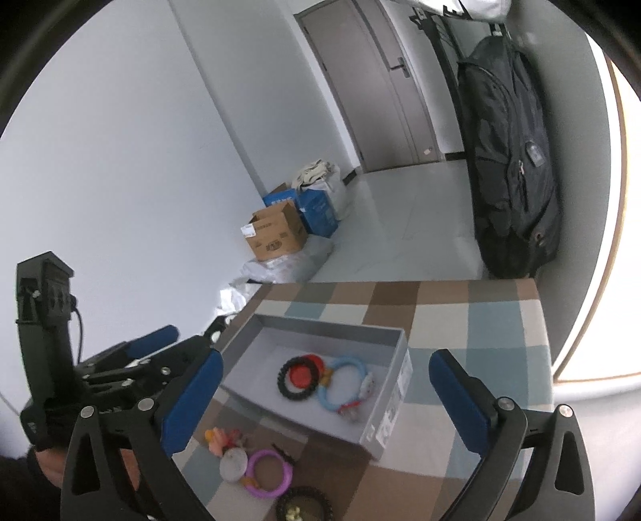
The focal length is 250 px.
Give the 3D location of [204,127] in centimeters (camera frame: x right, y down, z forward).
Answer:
(-63.8, -79.0, 99.6)

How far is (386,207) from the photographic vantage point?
1556mm

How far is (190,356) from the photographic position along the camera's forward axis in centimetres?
13.2

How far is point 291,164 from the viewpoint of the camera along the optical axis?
5.287ft

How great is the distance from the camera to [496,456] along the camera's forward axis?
0.040 meters

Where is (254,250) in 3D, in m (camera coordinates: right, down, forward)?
(-0.372, -0.147, 1.230)

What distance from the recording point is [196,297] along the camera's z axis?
3.420 feet

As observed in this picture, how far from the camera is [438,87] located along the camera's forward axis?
1504 mm

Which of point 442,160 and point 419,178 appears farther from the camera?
point 442,160

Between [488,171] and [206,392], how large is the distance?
1.407 feet

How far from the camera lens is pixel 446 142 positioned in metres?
1.839

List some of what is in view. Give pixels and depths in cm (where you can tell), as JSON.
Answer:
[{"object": "light blue ring", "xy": [340, 387]}, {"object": "black backpack", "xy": [508, 160], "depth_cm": 25.6}, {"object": "checkered table", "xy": [480, 320], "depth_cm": 22.2}, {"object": "purple ring", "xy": [269, 473]}, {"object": "grey open box", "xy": [257, 340], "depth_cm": 28.5}, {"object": "black coil hair tie", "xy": [285, 379]}]

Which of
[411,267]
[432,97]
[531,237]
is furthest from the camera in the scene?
[432,97]

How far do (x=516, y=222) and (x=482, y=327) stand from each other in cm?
22.4

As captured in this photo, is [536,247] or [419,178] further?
[419,178]

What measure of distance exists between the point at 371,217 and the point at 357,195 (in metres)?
0.515

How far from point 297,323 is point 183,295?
966 millimetres

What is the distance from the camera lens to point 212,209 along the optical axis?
110.2 centimetres
